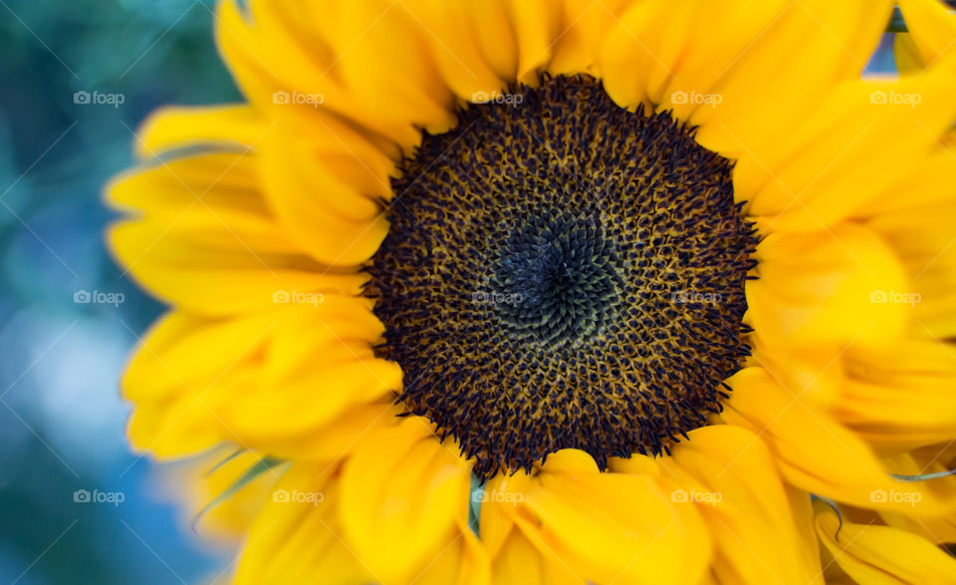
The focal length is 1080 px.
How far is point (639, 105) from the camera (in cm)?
18.8
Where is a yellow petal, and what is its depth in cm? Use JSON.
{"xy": [211, 237], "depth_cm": 16.8}
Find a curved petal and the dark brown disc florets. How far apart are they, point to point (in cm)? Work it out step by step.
Curved petal: pixel (260, 381), depth ≈ 16.2 cm
Dark brown disc florets: pixel (562, 279), depth ≈ 19.2 cm
Difference across the image ≈ 5.0 cm
Depth difference = 19.2 − 16.2 = 3.0 cm
Total distance = √(difference across the image² + depth difference²) = √(5.0² + 3.0²) = 5.8 cm
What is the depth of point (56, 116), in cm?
19.1
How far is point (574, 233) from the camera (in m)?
0.193
